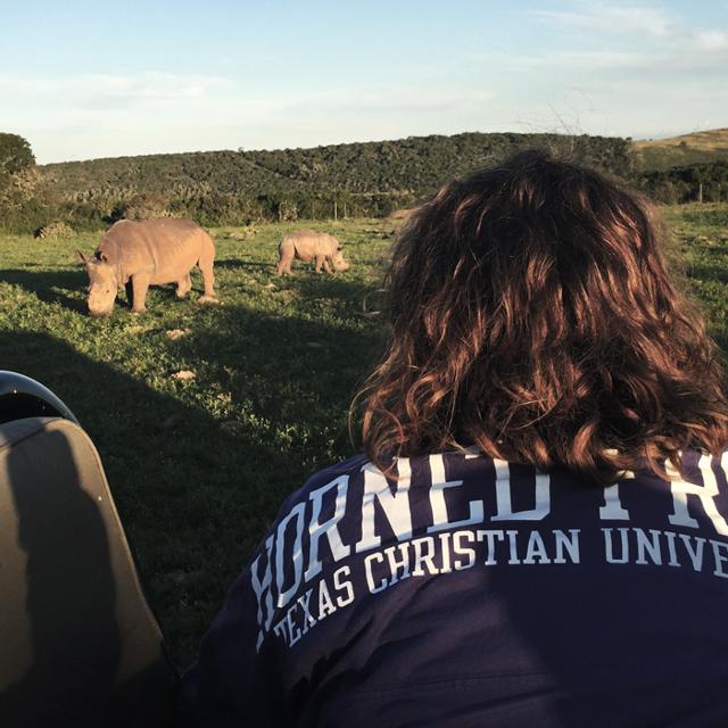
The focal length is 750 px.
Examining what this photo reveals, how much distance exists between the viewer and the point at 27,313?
42.9 feet

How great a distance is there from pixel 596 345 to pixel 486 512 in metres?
0.39

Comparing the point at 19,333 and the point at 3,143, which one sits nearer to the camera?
the point at 19,333

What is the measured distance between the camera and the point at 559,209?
4.69 feet

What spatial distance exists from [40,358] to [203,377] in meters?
2.80

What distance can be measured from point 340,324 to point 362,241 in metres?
15.2

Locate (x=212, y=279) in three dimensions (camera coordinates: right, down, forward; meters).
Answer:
(-3.11, -1.73, 15.27)

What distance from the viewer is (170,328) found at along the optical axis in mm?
11875

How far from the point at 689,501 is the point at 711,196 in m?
37.7

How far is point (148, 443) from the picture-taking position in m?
6.59

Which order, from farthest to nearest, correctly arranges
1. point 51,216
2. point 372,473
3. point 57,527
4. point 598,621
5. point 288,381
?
point 51,216 → point 288,381 → point 57,527 → point 372,473 → point 598,621

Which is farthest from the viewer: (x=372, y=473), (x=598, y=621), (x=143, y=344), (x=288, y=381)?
(x=143, y=344)

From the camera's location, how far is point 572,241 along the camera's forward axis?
1386mm

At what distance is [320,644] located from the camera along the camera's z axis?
1.21 metres

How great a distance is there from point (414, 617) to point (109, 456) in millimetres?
5649

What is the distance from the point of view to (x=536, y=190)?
4.76 ft

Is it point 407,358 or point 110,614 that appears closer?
point 407,358

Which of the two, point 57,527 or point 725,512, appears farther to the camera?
point 57,527

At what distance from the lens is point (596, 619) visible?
3.52ft

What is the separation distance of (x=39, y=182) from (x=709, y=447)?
151 ft

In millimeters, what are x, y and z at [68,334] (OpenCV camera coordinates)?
(-4528, -445, 11445)

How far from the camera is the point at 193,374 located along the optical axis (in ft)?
28.6

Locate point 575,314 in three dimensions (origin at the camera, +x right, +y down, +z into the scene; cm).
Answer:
(39, -9, 136)
